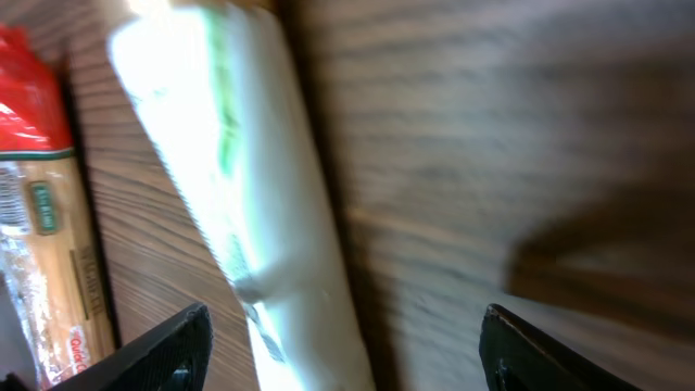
For alignment with the barcode, is a rightward move of the end effector required?
A: No
B: Yes
=> A: No
Along the approach direction, how far must the gripper still advance to reach the barcode?
A: 0.023 m
B: 0.107 m
C: 0.049 m
=> B: 0.107 m
